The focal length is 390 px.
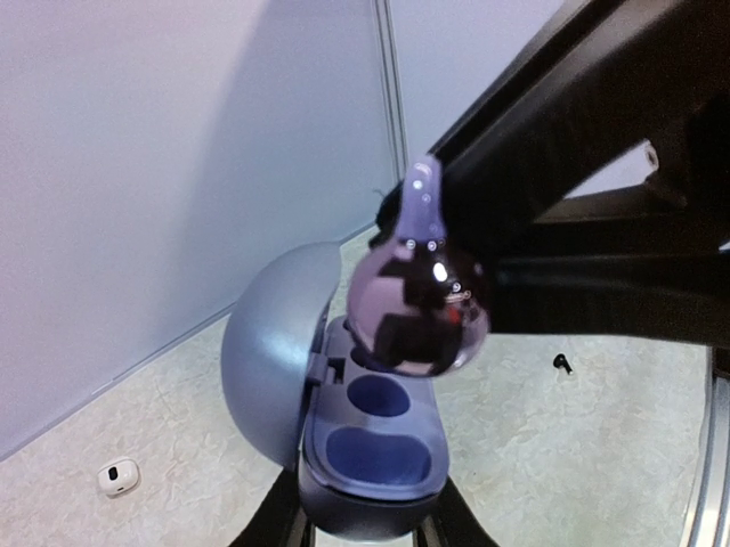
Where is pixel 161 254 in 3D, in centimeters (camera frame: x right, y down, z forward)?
(-31.8, -2.2, 56.2)

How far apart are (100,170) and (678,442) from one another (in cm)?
80.8

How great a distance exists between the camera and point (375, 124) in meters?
0.862

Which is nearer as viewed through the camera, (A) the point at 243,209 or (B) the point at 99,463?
(B) the point at 99,463

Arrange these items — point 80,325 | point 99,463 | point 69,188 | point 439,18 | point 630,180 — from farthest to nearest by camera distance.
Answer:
point 439,18
point 630,180
point 80,325
point 69,188
point 99,463

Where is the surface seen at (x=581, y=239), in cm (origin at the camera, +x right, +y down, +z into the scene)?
(3.8, -0.5, 6.1)

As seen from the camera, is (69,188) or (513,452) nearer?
(513,452)

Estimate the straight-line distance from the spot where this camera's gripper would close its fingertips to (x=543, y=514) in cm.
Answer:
30.8

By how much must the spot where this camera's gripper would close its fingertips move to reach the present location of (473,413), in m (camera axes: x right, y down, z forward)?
(0.126, 0.111, 0.313)

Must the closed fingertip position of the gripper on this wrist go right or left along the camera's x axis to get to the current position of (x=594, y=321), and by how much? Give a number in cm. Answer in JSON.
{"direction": "right", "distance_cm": 3.4}

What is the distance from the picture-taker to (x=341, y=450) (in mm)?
58

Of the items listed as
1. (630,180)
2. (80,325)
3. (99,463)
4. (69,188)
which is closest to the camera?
(99,463)

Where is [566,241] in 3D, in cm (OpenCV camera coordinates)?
(3.5, -0.5, 6.1)

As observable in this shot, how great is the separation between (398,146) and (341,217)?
0.806 feet

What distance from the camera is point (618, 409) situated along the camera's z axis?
361 mm

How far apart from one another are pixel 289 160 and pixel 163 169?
249 mm

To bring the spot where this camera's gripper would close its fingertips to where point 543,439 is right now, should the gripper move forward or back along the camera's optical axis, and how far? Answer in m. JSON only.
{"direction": "forward", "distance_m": 0.263}

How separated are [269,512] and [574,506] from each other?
354 millimetres

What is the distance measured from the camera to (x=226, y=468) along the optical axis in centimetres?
37.6

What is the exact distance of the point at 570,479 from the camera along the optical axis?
0.307 metres

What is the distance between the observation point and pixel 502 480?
32.5 cm

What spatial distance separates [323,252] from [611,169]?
73.7 cm

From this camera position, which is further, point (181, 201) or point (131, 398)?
point (181, 201)

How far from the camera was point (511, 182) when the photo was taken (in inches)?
1.70

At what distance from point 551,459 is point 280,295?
0.388m

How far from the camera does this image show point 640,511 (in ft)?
0.829

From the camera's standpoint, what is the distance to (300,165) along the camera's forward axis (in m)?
0.732
